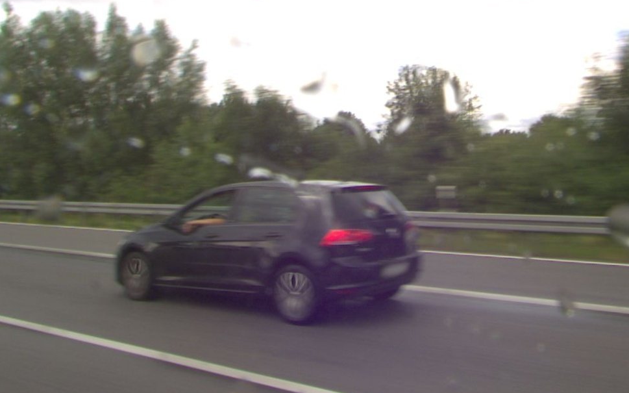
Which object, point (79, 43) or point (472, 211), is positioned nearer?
point (472, 211)

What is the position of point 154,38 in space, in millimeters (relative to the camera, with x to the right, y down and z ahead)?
(-7517, -7273, 31445)

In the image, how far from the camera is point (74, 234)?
18340mm

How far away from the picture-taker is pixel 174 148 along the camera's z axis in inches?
1120

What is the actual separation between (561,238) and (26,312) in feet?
30.8

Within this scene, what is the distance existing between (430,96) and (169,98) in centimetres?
1527

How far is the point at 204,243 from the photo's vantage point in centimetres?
737

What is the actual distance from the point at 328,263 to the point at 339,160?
1629cm

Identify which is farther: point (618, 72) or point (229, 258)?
point (618, 72)

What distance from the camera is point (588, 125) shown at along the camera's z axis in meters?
16.1

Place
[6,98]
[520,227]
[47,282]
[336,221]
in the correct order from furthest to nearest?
[6,98], [520,227], [47,282], [336,221]

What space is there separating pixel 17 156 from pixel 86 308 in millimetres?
24209

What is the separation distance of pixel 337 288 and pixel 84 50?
2593 cm

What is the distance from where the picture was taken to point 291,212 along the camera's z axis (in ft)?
22.5

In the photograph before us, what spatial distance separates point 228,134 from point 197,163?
3333mm

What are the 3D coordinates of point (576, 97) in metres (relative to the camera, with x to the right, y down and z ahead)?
(8.24, -2.97, 19.12)

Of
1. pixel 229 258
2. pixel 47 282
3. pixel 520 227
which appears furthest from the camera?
pixel 520 227

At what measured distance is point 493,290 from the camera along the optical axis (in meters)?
8.26

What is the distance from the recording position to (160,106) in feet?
96.3

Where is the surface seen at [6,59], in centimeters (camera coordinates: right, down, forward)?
(-1307, -570, 2910)

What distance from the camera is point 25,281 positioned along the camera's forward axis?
10.1 meters

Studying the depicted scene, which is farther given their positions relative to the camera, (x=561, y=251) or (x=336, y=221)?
(x=561, y=251)

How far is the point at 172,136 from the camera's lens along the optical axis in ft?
102
